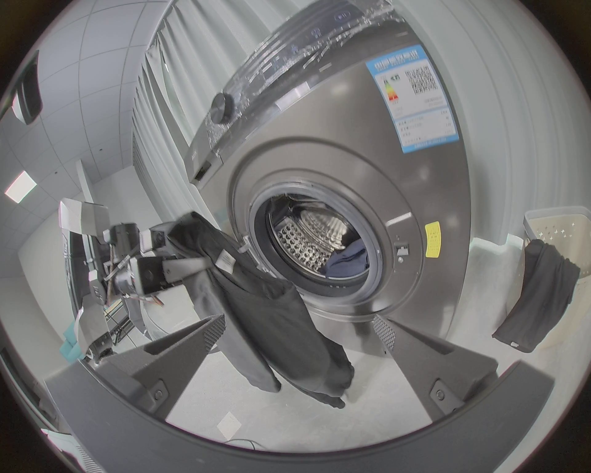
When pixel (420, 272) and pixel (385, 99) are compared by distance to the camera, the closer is pixel (385, 99).
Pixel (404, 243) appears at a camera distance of 20.8 centimeters.
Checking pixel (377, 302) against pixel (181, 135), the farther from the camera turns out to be pixel (181, 135).
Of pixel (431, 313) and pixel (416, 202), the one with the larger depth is pixel (431, 313).
